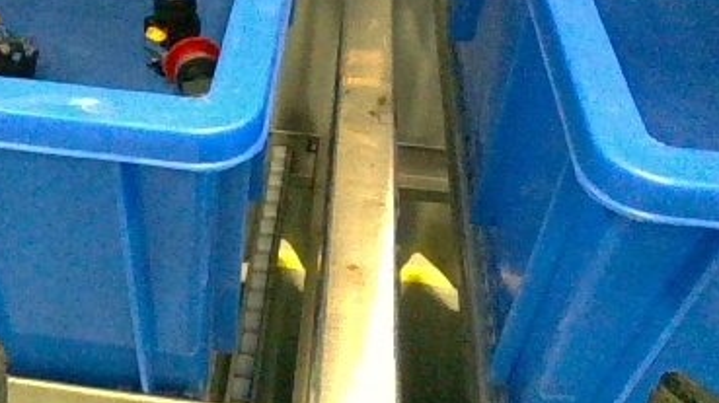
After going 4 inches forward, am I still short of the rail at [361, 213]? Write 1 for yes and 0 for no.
1
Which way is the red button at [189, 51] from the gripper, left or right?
left
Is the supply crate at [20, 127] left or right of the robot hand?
left
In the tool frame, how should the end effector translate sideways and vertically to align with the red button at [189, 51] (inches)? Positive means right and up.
-2.0, -4.1
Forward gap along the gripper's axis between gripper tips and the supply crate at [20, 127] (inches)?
5.0
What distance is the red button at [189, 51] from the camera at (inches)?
20.6
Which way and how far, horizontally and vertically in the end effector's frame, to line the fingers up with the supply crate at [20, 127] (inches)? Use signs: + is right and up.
-3.0, -0.9
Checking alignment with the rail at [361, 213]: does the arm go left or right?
right
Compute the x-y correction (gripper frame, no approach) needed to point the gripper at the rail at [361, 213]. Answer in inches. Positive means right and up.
1.8, -4.9
